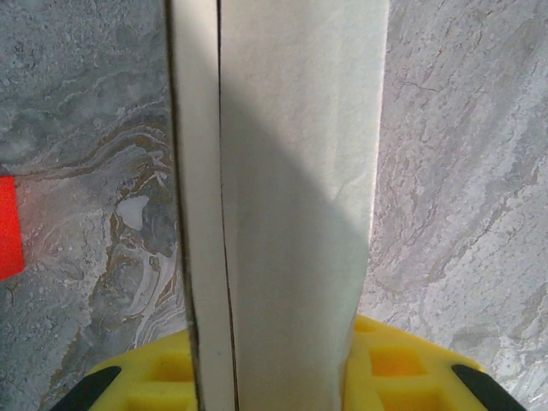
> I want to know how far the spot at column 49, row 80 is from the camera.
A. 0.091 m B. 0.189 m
B
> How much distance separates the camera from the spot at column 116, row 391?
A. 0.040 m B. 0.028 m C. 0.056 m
C
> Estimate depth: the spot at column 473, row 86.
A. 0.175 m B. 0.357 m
A
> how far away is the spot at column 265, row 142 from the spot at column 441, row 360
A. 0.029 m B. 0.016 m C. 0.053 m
C
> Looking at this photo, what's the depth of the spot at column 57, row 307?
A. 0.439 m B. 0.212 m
B
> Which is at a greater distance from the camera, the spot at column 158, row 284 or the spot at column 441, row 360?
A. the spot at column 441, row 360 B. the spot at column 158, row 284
B
